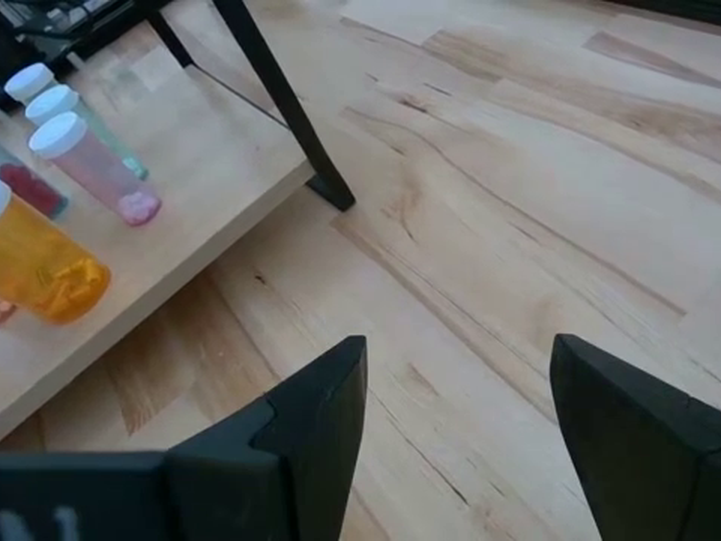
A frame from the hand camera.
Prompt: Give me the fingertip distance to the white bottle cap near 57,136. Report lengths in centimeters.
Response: 23.6 cm

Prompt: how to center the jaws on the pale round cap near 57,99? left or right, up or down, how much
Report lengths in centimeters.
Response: 19.9 cm left, then 5.1 cm up

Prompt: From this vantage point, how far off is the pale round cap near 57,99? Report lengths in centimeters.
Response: 25.8 cm

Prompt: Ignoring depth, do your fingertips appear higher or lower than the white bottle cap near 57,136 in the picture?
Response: lower

